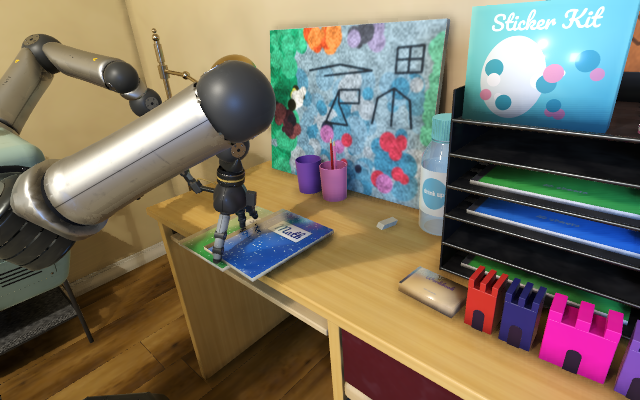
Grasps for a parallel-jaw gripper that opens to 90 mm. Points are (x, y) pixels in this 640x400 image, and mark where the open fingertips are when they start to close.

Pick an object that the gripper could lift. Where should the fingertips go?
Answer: [[381, 218], [398, 229]]

